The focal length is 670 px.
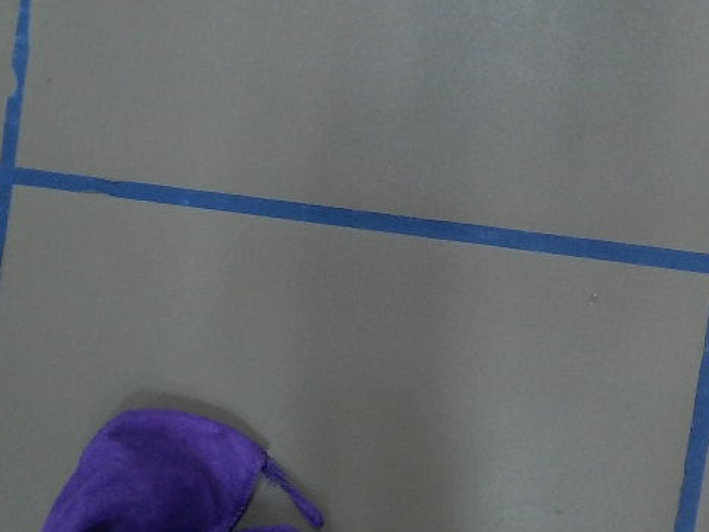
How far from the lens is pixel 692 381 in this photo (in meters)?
0.336

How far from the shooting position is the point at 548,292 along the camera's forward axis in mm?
349

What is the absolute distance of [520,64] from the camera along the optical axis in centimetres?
35.4

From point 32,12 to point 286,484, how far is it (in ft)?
1.013

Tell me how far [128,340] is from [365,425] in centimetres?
14.5

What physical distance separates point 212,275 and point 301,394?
83 millimetres

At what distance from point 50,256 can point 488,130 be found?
0.260 meters

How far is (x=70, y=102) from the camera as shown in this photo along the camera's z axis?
1.303 ft

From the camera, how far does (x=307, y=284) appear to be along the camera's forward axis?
1.219 feet

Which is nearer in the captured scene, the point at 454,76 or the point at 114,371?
the point at 454,76

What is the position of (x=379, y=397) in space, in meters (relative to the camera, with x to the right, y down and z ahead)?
(0.014, 0.072, 0.364)

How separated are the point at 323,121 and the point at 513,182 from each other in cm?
10.8

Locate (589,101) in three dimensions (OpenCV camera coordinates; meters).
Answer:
(0.121, -0.085, 0.347)

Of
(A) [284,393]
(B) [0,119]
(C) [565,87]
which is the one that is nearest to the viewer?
(C) [565,87]

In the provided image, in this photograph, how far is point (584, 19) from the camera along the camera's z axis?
349 millimetres

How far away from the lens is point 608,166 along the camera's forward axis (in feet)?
1.132

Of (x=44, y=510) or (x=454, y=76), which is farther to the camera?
(x=44, y=510)

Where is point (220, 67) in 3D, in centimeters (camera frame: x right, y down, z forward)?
(-7.5, -11.0, 38.2)

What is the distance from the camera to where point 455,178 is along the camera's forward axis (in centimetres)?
35.9

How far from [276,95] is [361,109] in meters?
0.048

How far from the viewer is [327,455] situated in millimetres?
368

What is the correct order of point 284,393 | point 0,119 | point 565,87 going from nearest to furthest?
point 565,87
point 284,393
point 0,119
